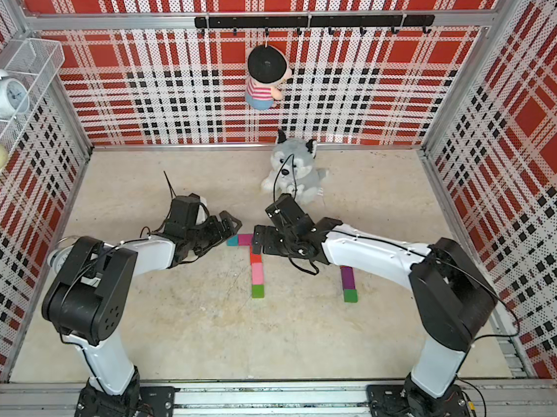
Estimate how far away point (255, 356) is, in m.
0.813
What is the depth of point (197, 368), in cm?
80.6
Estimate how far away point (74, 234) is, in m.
1.030
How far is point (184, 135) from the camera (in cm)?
127.5
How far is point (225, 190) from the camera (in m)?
1.141
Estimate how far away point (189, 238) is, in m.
0.813
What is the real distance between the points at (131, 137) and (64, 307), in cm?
85.8
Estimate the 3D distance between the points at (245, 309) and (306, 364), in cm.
18.3
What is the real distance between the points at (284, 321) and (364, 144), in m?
0.712
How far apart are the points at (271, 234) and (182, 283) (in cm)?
28.0
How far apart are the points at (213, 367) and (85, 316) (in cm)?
42.5
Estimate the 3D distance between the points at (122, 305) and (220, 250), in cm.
48.8
